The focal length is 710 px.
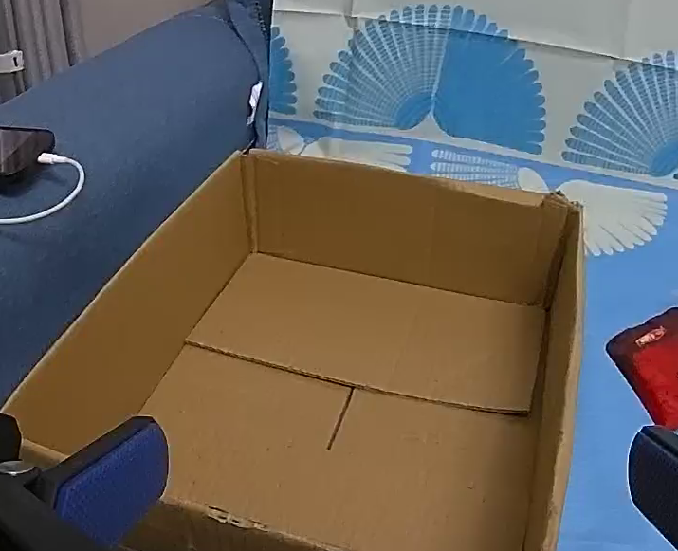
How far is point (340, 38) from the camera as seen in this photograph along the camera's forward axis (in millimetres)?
791

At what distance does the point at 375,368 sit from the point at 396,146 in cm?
37.8

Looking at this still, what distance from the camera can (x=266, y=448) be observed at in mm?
453

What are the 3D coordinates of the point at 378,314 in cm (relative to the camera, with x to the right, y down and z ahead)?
(3.1, 3.1, 56.5)

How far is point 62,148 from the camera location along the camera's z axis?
0.553 meters

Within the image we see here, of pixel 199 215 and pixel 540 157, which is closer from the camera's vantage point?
pixel 199 215

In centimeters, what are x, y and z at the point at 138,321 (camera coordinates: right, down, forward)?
(-13.5, 3.1, 46.7)

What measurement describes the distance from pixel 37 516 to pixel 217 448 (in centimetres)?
38.4

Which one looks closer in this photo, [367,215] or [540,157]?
[367,215]

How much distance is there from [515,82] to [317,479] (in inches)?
20.38

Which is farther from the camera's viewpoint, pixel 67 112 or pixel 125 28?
pixel 125 28

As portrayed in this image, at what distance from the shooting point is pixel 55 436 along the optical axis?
38.1 centimetres

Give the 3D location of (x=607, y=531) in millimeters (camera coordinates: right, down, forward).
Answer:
(172, 168, 417)

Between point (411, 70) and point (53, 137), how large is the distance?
42.5 cm

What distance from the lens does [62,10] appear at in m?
1.092

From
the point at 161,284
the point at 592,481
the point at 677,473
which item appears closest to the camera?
the point at 677,473

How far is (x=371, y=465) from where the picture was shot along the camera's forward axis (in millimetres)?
443

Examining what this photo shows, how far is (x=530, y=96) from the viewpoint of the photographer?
2.487ft

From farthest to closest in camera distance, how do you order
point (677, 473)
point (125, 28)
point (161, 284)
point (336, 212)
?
point (125, 28), point (336, 212), point (161, 284), point (677, 473)

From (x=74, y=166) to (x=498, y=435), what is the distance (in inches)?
14.90

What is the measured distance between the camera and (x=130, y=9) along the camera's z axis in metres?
1.115

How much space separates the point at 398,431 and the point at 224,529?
195mm

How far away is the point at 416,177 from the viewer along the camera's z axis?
21.40 inches
